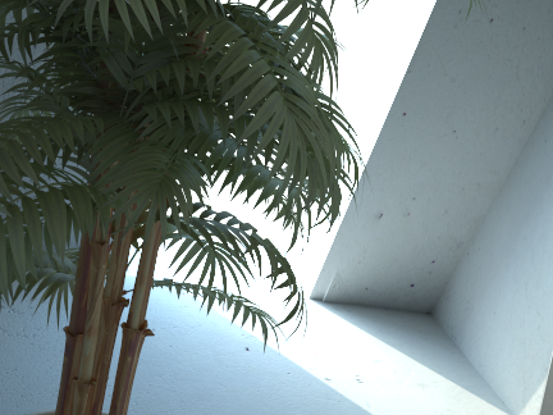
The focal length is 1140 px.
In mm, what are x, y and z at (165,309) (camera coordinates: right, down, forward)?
(-330, 304, 3533)

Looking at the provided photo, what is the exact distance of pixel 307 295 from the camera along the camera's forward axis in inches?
155

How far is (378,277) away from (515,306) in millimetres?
675

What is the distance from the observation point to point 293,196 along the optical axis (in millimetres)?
1599

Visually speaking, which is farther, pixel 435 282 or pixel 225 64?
pixel 435 282

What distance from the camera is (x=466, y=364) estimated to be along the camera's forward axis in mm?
3507

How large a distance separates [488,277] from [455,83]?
67 cm

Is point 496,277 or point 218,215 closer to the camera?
point 218,215

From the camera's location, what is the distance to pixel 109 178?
162 centimetres

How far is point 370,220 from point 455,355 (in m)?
0.50

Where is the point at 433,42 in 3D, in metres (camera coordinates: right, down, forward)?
(0.42, -0.44, 3.03)

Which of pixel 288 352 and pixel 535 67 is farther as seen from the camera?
pixel 288 352

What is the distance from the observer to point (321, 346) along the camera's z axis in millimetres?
3440

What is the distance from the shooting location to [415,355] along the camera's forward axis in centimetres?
351

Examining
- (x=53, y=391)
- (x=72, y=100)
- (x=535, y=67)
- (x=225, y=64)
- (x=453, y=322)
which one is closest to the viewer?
(x=225, y=64)

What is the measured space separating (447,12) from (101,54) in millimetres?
1466

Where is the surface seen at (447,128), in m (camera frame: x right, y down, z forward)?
(0.50, -0.23, 3.28)

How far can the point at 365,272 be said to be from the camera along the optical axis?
380 centimetres

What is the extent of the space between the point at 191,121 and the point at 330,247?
6.80 feet

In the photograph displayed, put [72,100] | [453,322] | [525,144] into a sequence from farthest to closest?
[453,322]
[525,144]
[72,100]

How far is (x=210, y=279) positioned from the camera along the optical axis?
230cm

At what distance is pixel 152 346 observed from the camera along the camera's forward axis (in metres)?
3.20

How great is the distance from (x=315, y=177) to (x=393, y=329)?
7.58 ft
